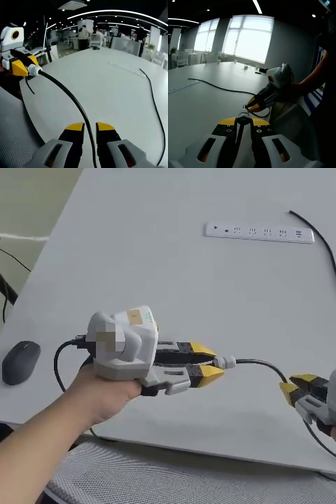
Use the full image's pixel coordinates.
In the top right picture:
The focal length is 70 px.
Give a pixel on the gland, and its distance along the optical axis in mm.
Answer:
[243, 115], 112 mm

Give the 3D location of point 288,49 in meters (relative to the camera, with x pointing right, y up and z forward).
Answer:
(1.193, 1.095, 1.971)

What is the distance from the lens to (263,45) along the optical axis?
229.0 centimetres

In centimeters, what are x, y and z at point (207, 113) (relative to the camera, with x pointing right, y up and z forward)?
(-20.2, -13.7, 27.4)

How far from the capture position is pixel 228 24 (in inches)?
92.73

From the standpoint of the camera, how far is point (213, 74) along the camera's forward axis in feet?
2.441

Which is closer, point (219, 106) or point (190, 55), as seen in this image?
point (219, 106)

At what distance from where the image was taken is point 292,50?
1944 mm

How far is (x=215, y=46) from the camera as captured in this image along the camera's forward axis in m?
2.805

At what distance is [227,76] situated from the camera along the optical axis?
796mm

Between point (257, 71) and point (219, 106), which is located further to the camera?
point (257, 71)

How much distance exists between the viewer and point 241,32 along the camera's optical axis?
237.0 centimetres

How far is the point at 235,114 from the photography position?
333mm

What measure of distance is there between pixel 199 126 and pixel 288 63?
2.487 m

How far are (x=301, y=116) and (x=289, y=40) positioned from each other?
97.40 inches

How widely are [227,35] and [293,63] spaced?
9.283 feet

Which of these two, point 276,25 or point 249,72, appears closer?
point 249,72

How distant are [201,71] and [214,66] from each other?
0.392 metres
